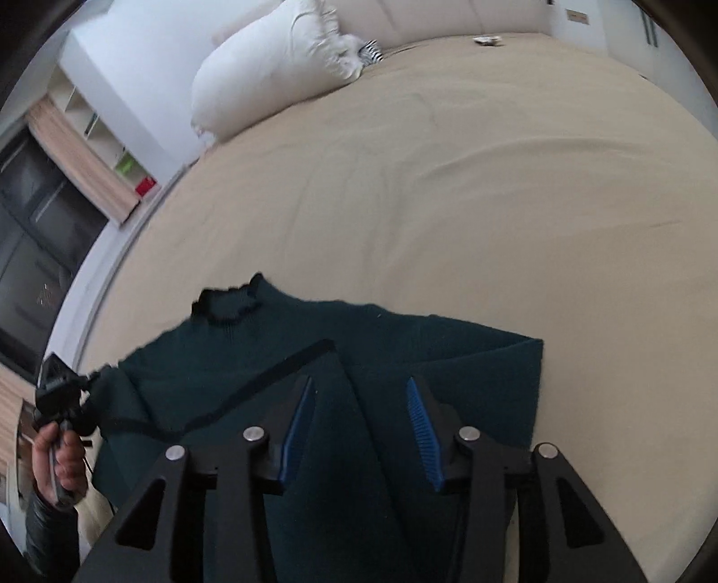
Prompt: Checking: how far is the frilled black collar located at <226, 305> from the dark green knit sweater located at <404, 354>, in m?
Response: 0.183

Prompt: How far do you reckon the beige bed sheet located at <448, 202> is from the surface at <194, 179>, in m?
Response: 0.824

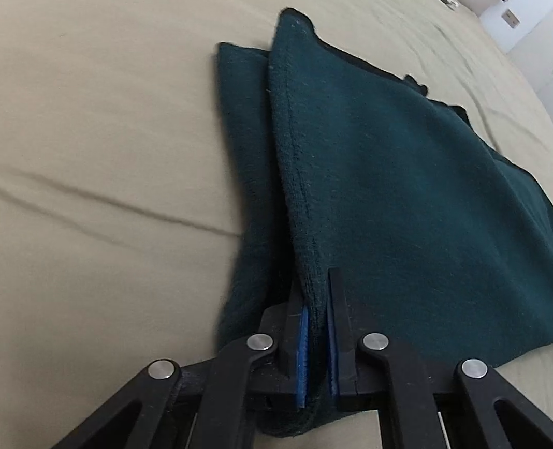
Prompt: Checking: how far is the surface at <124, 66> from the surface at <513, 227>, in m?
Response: 0.315

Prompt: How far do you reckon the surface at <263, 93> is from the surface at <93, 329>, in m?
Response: 0.147

